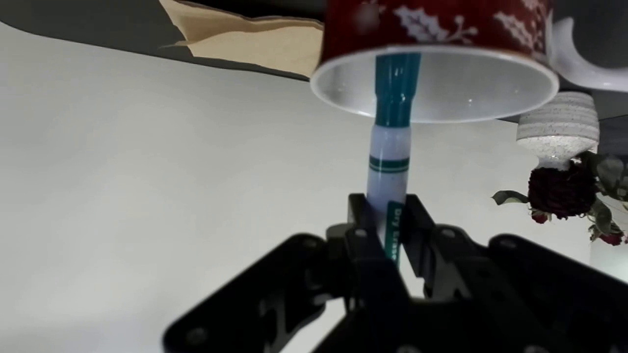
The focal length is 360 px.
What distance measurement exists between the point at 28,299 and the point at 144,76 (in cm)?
32.8

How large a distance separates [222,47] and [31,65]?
0.777ft

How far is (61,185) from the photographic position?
0.45 meters

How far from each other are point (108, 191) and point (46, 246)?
10.6cm

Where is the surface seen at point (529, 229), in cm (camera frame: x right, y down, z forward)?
(37.3, 9.0, 63.2)

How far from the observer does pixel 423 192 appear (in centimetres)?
55.9

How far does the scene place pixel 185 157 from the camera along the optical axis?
46.7 centimetres

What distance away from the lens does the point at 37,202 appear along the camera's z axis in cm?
44.4

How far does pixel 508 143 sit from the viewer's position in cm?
58.3

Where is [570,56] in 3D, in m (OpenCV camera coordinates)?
(0.092, -0.044, 0.131)

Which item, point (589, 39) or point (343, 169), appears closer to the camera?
point (589, 39)

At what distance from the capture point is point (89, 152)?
0.44 metres

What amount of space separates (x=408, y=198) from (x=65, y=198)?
45.8 centimetres

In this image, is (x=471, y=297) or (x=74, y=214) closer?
(x=471, y=297)

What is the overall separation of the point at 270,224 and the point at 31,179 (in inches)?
11.66

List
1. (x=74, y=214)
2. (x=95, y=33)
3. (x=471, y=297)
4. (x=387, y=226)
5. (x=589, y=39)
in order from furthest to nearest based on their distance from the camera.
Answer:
(x=74, y=214) > (x=95, y=33) > (x=589, y=39) > (x=387, y=226) > (x=471, y=297)

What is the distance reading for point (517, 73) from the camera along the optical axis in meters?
0.14

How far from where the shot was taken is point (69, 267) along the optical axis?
0.47 meters

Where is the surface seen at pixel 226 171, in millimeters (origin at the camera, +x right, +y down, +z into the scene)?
(-120, -8, 482)

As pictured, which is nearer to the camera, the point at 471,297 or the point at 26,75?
the point at 471,297

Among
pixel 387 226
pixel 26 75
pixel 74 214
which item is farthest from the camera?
pixel 74 214

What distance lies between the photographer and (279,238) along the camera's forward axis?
0.52m

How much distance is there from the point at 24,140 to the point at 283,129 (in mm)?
306
